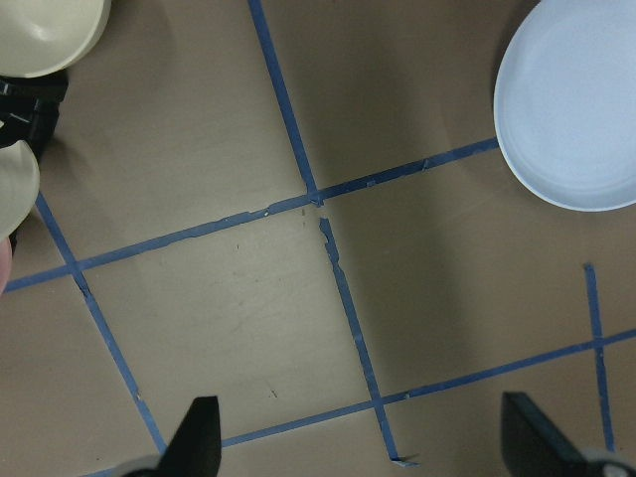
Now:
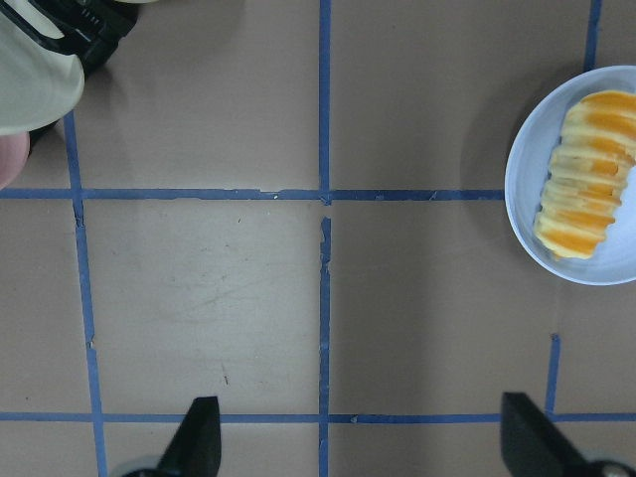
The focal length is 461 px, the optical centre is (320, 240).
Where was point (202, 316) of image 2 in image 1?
[232, 344]
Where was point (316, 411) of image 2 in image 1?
[368, 398]
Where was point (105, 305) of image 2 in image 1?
[139, 360]
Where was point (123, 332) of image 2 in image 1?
[164, 379]
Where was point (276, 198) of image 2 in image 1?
[267, 214]
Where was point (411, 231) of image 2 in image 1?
[412, 206]
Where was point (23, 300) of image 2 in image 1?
[63, 377]
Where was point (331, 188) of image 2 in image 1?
[318, 188]
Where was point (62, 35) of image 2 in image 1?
[2, 124]
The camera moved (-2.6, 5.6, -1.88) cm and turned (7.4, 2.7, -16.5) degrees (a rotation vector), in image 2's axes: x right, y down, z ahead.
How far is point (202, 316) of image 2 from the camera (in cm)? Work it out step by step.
Same point in image 1: (232, 344)
Lens distortion: small
Without the rotation = (232, 344) rotated by (-7.4, -2.7, 16.5) degrees = (170, 375)
Parallax in y = 375 - 316 = 59 px
Pixels from centre = 375 - 240 = 135 px
Depth = (focal length * move down - pixels from centre * move ahead) / parallax = (461 * 5.6 - 135 * (-1.88)) / 59 = (2581.6 - (-253.8)) / 59 = 2835.4 / 59 = 48.1 cm
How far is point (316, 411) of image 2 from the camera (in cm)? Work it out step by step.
Same point in image 1: (368, 398)
Lens distortion: small
Without the rotation = (368, 398) rotated by (-7.4, -2.7, 16.5) degrees = (290, 471)
Parallax in y = 471 - 411 = 60 px
Pixels from centre = 471 - 240 = 231 px
Depth = (focal length * move down - pixels from centre * move ahead) / parallax = (461 * 5.6 - 231 * (-1.88)) / 60 = (2581.6 - (-434.28)) / 60 = 3015.88 / 60 = 50.3 cm
